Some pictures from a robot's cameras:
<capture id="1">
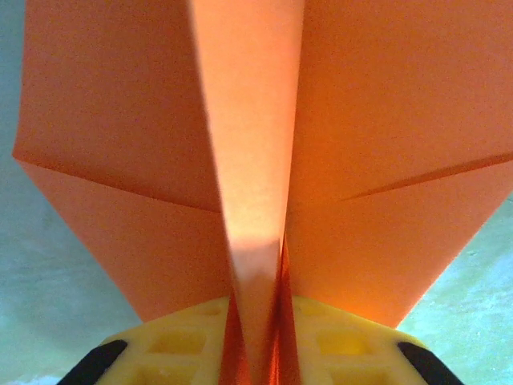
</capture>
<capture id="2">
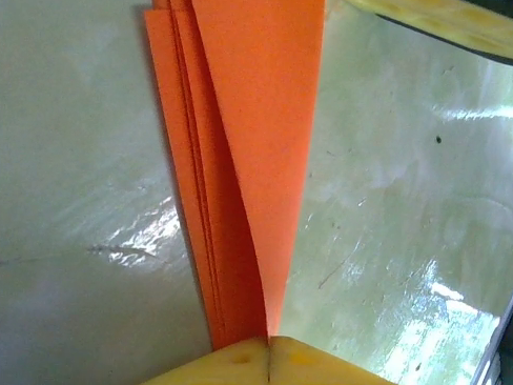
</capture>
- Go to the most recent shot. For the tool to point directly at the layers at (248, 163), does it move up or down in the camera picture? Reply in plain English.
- In my own camera frame, to point at the layers at (248, 163) I have to go up.
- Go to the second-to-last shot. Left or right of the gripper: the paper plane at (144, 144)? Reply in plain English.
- For alignment with the paper plane at (144, 144), the direction of travel is left.
